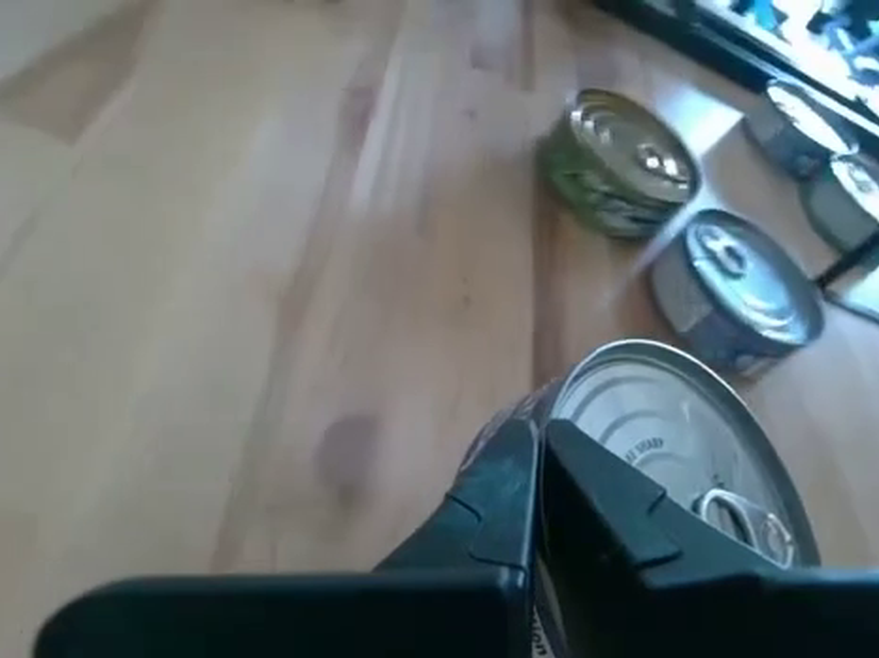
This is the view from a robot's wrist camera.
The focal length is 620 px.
Input: Verify: width of the gold-lidded tin at [615, 159] > 10 cm? True or false?
Output: False.
Input: How far would I have to move to get from the gold-lidded tin at [615, 159] to the silver tin at [800, 134] in a straight line? [centimetres] Answer in a sentence.
Output: As the crow flies, the gold-lidded tin at [615, 159] to the silver tin at [800, 134] is 24.2 cm.
Input: depth of the silver lid at [753, 279]
[centimetres] Answer in a sentence.
Output: The estimated depth of the silver lid at [753, 279] from the camera is 30.4 cm.
